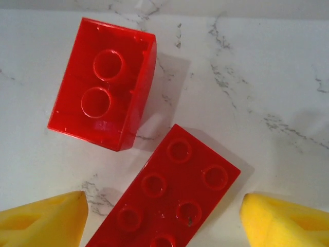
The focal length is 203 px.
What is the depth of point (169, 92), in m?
0.100
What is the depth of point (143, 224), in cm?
7.6
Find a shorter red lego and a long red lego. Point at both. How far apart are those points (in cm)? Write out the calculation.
Shorter red lego: at (106, 82), depth ~ 8.3 cm
Long red lego: at (169, 195), depth ~ 7.6 cm
Gap across the image ~ 5.1 cm
Depth gap = 8.3 - 7.6 = 0.7 cm
Straight-line distance = sqrt(gap across the image**2 + depth gap**2) = sqrt(5.1**2 + 0.7**2) = 5.1 cm
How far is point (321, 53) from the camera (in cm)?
9.4
